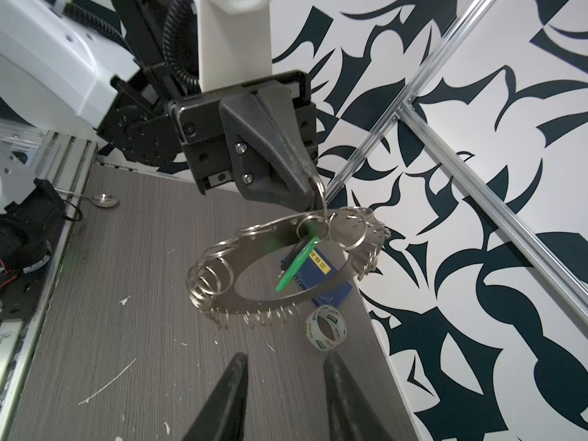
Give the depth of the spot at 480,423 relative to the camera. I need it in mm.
The camera is 512 millimetres from the spot at 480,423.
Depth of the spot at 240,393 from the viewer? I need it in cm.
Roughly 7.7 centimetres.
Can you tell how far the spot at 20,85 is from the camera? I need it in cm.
Around 48.7 centimetres.
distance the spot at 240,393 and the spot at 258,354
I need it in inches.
Roughly 18.6 inches.
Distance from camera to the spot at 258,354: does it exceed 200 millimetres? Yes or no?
yes
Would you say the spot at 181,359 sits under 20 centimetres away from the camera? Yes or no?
no
